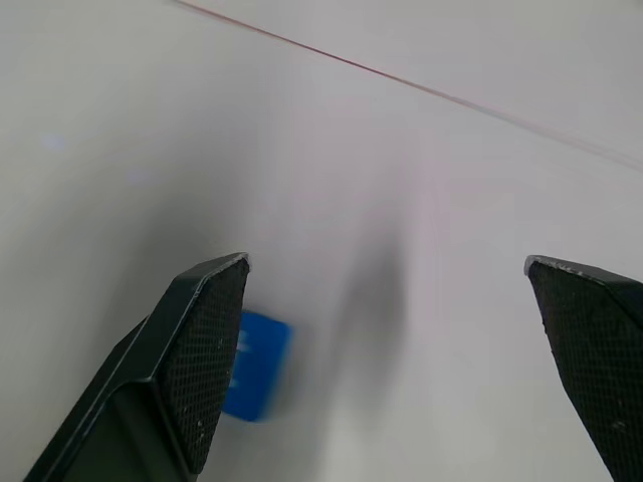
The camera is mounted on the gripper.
* **depth reading for the spot at (421, 206):** 181 mm
* **3D distance between the spot at (626, 453) and the block near (257, 377):** 93 mm
* **the spot at (232, 236) distance from the spot at (582, 295):** 111 mm
* **farther object (the spot at (195, 333) | the block near (257, 377)):** the block near (257, 377)
